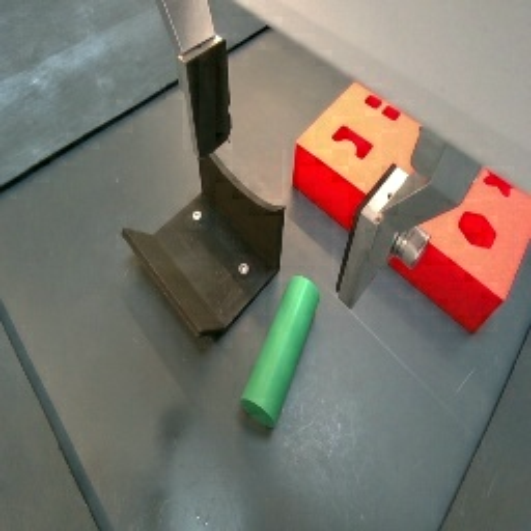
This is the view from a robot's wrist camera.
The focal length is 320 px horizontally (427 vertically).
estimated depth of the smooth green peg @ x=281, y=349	0.271 m
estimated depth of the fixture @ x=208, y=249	0.344 m
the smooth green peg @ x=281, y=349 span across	0.033 m
